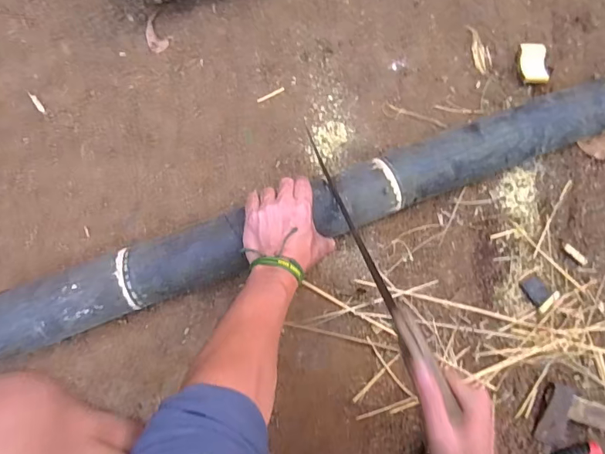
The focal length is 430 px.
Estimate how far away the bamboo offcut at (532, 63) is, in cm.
67.5
